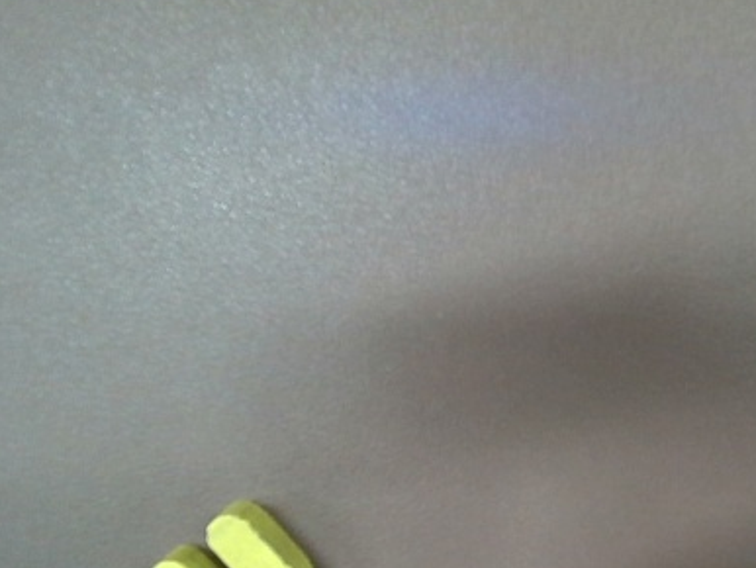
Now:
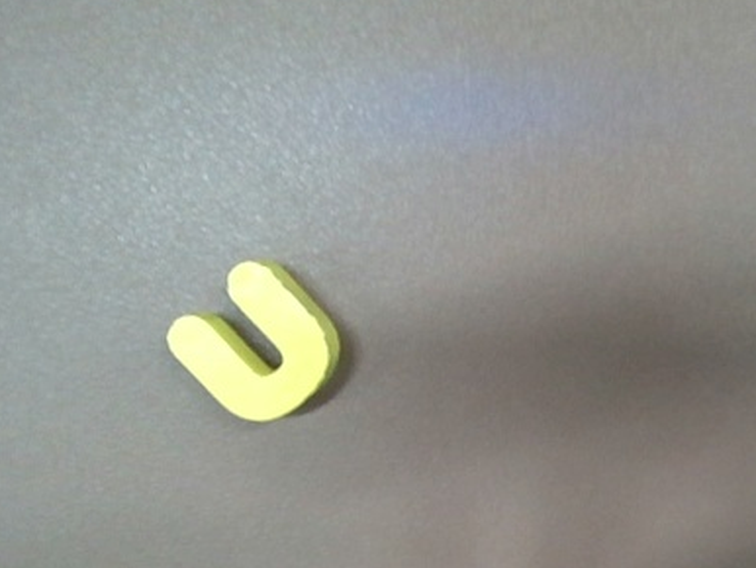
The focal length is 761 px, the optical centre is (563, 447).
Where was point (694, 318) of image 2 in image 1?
[662, 563]
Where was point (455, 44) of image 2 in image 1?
[435, 306]
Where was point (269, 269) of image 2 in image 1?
[246, 520]
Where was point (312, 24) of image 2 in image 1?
[295, 285]
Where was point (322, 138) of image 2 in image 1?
[302, 389]
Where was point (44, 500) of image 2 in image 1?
out of view
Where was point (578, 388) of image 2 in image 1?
out of view
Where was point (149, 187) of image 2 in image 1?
[134, 429]
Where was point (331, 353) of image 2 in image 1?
out of view
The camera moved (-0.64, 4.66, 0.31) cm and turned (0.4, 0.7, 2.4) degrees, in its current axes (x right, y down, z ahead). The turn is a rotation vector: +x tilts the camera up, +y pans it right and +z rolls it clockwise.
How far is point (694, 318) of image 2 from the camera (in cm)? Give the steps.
In image 1: (662, 563)
Lens distortion: small
Without the rotation = (662, 563) rotated by (-0.4, -0.7, -2.4) degrees = (658, 564)
Shift in y = 564 - 318 = 246 px
Pixels from centre = 564 - 447 = 117 px
Depth = (focal length × move down - pixels from centre × move ahead) / shift = (761 × 4.66 - 117 × 0.31) / 246 = (3546.26 - 36.27) / 246 = 3509.99 / 246 = 14.3 cm
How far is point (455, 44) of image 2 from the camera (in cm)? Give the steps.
In image 1: (435, 306)
Lens distortion: small
Without the rotation = (435, 306) rotated by (-0.4, -0.7, -2.4) degrees = (420, 317)
Shift in y = 317 - 44 = 273 px
Pixels from centre = 317 - 447 = -130 px
Depth = (focal length × move down - pixels from centre × move ahead) / shift = (761 × 4.66 - (-130) × 0.31) / 273 = (3546.26 - (-40.3)) / 273 = 3586.56 / 273 = 13.1 cm
